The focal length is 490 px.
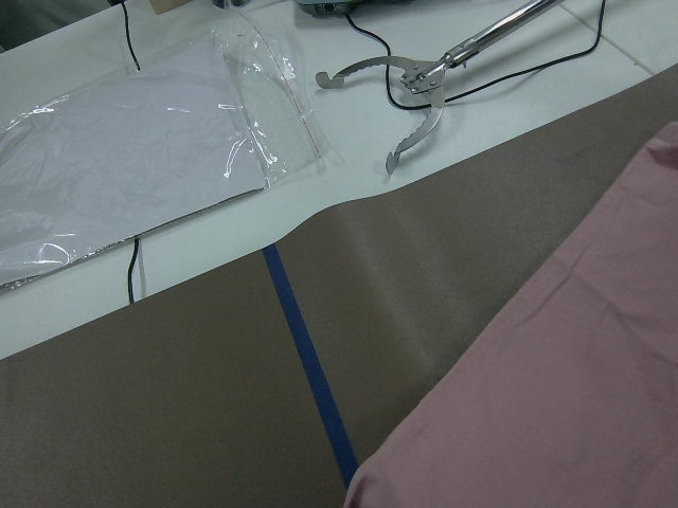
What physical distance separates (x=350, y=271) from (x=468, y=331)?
82 mm

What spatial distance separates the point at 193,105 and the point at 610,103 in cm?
46.2

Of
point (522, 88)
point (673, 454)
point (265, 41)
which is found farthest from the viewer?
point (265, 41)

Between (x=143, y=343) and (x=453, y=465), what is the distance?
0.202 metres

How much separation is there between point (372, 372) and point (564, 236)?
0.464 feet

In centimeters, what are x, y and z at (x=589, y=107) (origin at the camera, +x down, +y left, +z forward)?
(-10.6, -17.6, 34.7)

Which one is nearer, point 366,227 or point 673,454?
point 673,454

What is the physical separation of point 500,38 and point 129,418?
1.659ft

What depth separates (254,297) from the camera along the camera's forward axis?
31.9 cm

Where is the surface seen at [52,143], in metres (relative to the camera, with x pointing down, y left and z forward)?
(-0.144, 0.363, 0.621)

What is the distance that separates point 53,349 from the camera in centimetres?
32.8

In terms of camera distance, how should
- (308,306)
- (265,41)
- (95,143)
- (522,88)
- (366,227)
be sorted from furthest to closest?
(265,41), (95,143), (522,88), (366,227), (308,306)

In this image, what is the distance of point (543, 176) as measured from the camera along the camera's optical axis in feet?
1.062

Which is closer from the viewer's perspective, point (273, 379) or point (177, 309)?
point (273, 379)

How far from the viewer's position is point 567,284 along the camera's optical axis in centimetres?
28.1

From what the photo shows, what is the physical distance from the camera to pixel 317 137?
54.3cm

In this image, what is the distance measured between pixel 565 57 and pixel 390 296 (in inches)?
15.64

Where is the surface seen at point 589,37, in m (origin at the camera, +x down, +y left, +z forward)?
(-0.242, -0.276, 0.541)

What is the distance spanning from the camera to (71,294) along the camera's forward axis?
48.9cm

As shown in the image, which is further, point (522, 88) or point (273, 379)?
point (522, 88)

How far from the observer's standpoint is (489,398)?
0.838 ft

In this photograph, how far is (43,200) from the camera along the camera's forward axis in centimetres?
56.6

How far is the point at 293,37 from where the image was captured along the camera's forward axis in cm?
65.5
